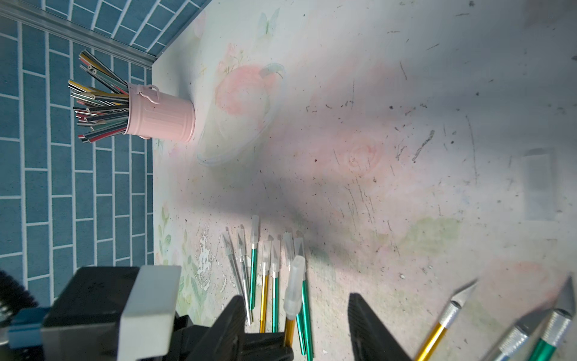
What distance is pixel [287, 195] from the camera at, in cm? 28.0 cm
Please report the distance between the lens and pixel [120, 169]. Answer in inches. 24.4 in
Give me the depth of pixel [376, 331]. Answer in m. 0.070 m
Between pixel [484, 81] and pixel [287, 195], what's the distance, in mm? 215 mm
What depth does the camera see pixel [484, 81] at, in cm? 15.3 cm
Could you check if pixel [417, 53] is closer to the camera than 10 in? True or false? True
